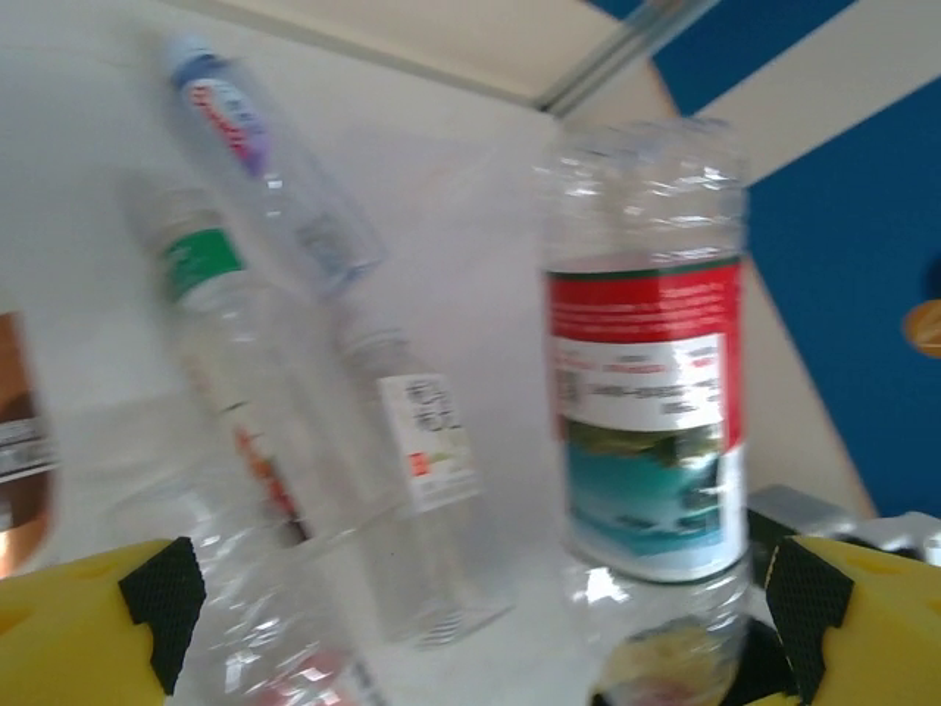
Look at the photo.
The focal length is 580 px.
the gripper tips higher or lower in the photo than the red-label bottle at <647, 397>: Lower.
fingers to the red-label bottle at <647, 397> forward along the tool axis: 6.5 cm.
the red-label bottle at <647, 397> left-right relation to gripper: Right.
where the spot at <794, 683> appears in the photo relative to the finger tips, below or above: Below.
